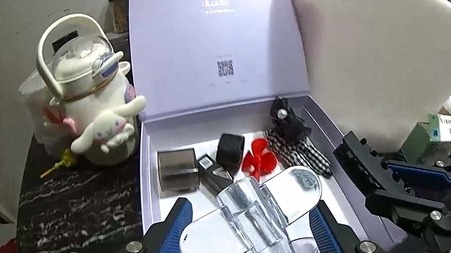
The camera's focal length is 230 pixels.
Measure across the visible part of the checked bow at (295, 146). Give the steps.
Actual size: about 9.7 cm
Opposite edges: (270, 113), (316, 173)
Size in pixels = sqrt((316 - 270)^2 + (173 - 113)^2) = 76 px
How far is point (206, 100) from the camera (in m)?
0.262
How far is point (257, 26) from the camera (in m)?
0.264
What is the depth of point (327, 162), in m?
0.266
